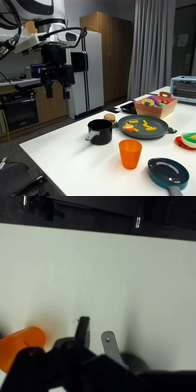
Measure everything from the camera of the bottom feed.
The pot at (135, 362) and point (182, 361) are 10 cm apart.
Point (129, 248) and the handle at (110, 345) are 18 cm apart.
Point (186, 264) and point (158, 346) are 17 cm apart.
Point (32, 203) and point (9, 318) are 23 cm apart.
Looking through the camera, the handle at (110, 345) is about 35 cm away.
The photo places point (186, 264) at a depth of 38 cm.
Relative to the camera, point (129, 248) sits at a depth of 39 cm.
